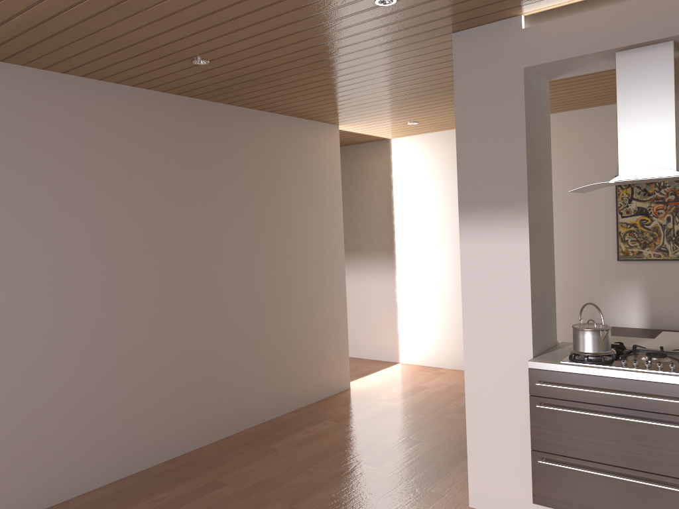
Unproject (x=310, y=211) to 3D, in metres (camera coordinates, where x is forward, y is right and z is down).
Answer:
(5.62, -0.28, -0.41)

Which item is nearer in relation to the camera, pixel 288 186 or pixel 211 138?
pixel 211 138

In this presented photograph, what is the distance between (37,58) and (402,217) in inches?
174

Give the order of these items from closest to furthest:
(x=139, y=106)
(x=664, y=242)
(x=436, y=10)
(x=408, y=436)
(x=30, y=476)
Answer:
(x=436, y=10) → (x=30, y=476) → (x=139, y=106) → (x=408, y=436) → (x=664, y=242)

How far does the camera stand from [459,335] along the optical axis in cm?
662

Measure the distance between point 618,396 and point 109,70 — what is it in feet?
11.3

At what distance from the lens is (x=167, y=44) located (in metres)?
3.27

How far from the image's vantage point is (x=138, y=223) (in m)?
4.15

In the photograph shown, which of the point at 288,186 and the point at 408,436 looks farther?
the point at 288,186

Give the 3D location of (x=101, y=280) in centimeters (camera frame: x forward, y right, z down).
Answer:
(392, -159, 17)

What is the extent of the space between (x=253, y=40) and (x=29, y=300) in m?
2.04

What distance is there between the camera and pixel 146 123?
4209 millimetres

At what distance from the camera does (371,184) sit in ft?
23.7

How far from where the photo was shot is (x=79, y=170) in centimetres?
381

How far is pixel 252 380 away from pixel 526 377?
2571 millimetres

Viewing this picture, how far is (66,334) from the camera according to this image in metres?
3.73

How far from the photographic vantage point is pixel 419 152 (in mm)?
6797

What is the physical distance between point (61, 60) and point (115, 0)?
3.41 feet

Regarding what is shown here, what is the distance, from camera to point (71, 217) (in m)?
3.76

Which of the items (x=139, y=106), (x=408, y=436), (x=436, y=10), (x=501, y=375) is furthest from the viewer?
(x=408, y=436)

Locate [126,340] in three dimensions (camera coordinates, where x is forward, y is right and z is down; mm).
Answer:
(4059, -1472, 597)

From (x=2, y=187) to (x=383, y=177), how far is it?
14.7ft

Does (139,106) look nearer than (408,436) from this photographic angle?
Yes
